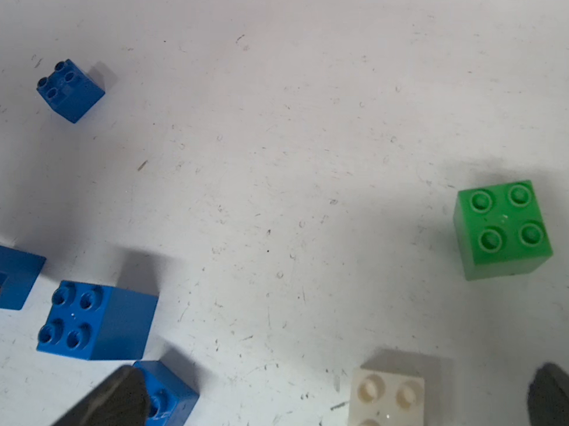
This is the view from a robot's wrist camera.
gripper aperture needed for the single blue cube at column 71, row 90? Answer in a sentence.
The estimated width of the single blue cube at column 71, row 90 is 3.7 centimetres.
How far from the single blue cube at column 71, row 90 is the white cube at column 390, row 416? Answer in a sentence.
The distance of the white cube at column 390, row 416 from the single blue cube at column 71, row 90 is about 28.7 centimetres.
Say the depth of the single blue cube at column 71, row 90. Answer in a sentence.
From where the picture was taken, the single blue cube at column 71, row 90 is about 28.4 centimetres away.
